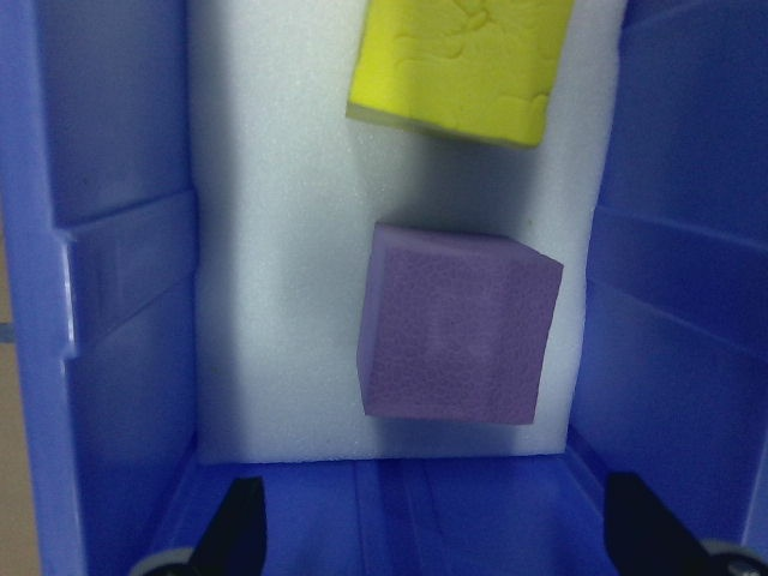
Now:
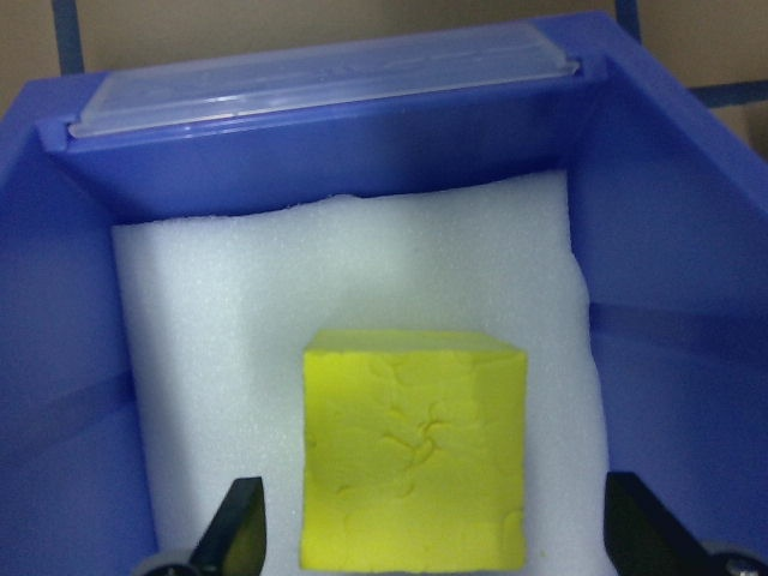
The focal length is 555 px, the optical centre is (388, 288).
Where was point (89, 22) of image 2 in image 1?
out of view
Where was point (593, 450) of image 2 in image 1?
[584, 118]
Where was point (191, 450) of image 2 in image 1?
[231, 33]
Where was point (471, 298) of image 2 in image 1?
out of view
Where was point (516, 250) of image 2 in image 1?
out of view
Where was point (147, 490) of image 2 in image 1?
[184, 63]
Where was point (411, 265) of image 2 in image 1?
out of view
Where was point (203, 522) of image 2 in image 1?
[233, 104]
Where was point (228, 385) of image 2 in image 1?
out of view
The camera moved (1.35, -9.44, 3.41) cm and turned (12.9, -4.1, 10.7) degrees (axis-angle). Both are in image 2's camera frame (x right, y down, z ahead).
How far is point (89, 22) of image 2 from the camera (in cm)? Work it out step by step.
Same point in image 1: out of view, so can't triangulate
Estimated depth ≈ 21.7 cm
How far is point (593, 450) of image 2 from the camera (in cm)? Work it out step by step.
Same point in image 1: (584, 118)
Lens distortion: small
With the camera's turn undone = (584, 118) rotated by (-12.9, 4.1, -10.7) degrees = (596, 209)
Shift in y = 209 - 450 = -241 px
Pixels from centre = 209 - 288 = -79 px
Depth = (focal length × move down - pixels from centre × move ahead) / shift = (555 × (-9.44) - (-79) × 3.41) / (-241) = (-5239.2 - (-269.39)) / (-241) = -4969.81 / (-241) = 20.6 cm
